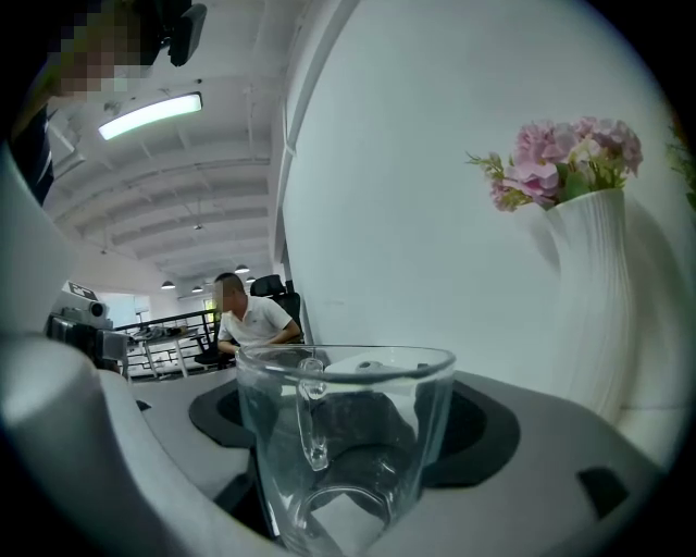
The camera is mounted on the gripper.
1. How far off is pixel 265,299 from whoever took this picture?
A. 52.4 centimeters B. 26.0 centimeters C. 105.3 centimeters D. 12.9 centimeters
C
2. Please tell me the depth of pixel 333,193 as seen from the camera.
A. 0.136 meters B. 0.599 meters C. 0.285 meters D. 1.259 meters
B
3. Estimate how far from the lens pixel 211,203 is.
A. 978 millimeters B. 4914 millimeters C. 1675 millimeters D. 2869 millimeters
D
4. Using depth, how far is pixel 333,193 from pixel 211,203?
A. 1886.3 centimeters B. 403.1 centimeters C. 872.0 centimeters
B
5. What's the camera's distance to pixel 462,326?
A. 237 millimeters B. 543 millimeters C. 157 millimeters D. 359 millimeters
A
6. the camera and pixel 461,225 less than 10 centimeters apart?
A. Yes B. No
B
